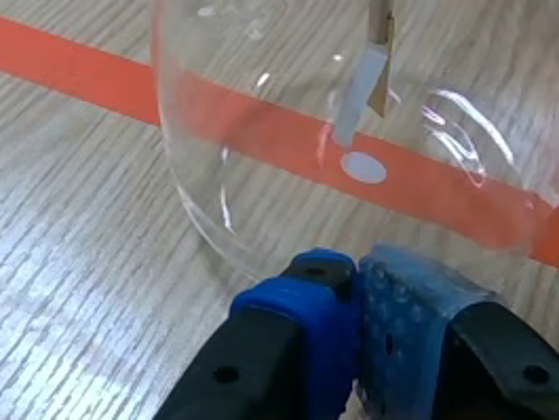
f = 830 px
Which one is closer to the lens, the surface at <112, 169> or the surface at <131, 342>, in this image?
The surface at <131, 342>.
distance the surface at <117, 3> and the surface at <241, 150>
Roughly 79 millimeters.
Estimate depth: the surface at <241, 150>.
Roughly 212 millimeters.
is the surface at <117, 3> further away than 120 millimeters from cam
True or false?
True.
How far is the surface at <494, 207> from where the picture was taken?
Roughly 200 millimeters.
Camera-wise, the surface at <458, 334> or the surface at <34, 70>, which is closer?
The surface at <458, 334>.
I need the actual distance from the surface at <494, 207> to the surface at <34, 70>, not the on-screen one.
Roughly 133 millimeters.
